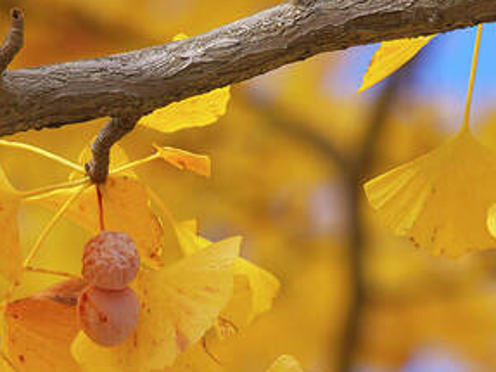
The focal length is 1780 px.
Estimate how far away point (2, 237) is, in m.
0.70
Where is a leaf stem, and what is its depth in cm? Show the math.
Pixel: (472, 76)
Edge pixels: (465, 128), (479, 25)
Apparent size = sqrt((479 - 465)^2 + (128 - 25)^2) = 104 px
True size ≈ 4.4 cm
Distance = focal length * true size / apparent size = 1780 * 4.4 / 104 = 75.3 cm
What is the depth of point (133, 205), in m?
0.72
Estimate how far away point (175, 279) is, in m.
0.69
